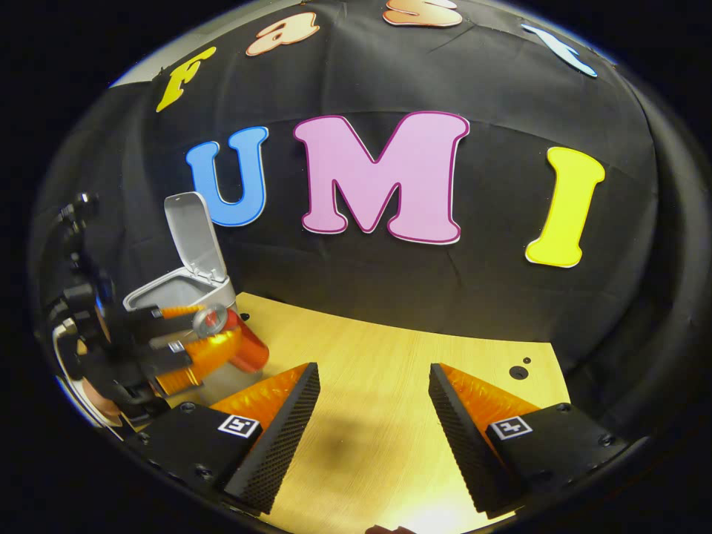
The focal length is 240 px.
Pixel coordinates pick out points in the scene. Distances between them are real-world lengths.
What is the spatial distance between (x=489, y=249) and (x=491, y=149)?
0.776 feet

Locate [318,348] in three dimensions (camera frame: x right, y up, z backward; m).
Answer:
(-0.105, -0.252, -0.609)

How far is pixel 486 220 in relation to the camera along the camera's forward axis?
41.3cm

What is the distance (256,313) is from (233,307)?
0.348 m

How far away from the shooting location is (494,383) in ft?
1.436

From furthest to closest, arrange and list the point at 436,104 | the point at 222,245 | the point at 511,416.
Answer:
the point at 222,245
the point at 436,104
the point at 511,416

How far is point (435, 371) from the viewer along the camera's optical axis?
125 mm

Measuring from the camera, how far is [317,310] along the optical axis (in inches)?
29.26

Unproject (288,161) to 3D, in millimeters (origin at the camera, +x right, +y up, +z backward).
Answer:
(-161, 283, -492)

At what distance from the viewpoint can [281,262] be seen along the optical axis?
26.24 inches

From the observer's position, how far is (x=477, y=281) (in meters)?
0.490

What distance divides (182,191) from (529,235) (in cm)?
102.6

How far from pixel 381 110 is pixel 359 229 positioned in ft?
0.999

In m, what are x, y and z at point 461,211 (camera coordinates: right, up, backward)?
(0.207, 0.127, -0.422)

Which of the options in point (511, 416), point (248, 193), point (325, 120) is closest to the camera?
point (511, 416)

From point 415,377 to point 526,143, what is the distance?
0.637 m

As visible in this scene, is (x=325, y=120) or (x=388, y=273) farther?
(x=388, y=273)

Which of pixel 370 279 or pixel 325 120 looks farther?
pixel 370 279

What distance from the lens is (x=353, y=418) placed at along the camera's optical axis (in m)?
0.398

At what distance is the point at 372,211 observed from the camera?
0.486m

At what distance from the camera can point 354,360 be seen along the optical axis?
56.2 centimetres

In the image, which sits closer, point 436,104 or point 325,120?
point 436,104

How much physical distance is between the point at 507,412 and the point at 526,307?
21.39 inches
